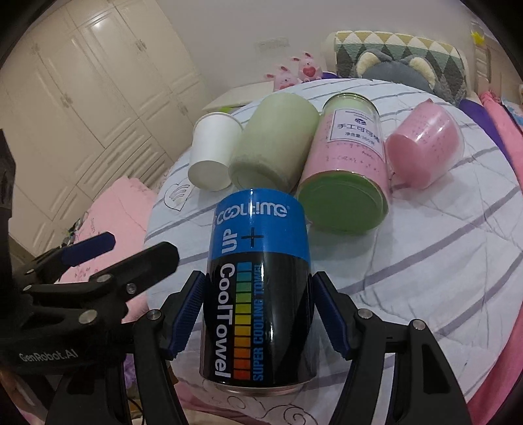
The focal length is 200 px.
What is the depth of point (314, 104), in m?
0.296
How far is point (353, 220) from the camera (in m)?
0.131
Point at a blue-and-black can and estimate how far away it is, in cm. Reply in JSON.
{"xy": [258, 287], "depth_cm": 8.9}
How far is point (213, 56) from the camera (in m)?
1.322
